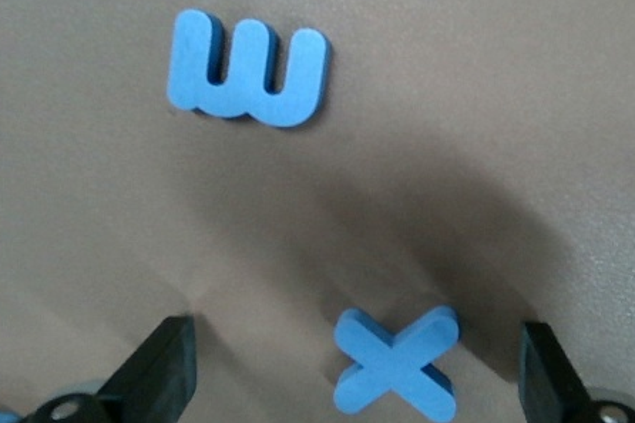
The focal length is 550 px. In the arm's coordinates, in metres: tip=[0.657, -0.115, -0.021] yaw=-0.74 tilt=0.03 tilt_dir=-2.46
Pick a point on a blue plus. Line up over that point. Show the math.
Blue plus: at (396, 362)
Going straight down, the gripper lands at: (358, 347)
Offset right in the picture ≈ 0.012 m
Offset up in the picture ≈ 0.008 m, ignoring height (the point only appears below the landing spot because of the viewpoint)
Picture right, in the arm's axes = (cos(yaw), sin(yaw)) = (cos(-0.74), sin(-0.74)) = (0.738, -0.674)
Picture up, in the arm's axes = (-sin(yaw), cos(yaw)) = (0.674, 0.738)
Move = offset right × picture right + offset up × picture up = 0.012 × (0.738, -0.674) + 0.008 × (0.674, 0.738) = (0.014, -0.002) m
New position = tip + move = (0.657, -0.115) + (0.014, -0.002) = (0.671, -0.117) m
Distance to move = √(0.014² + (-0.002)²) = 0.014 m
Lined up already (within 0.02 m)? 0.014 < 0.02, so yes
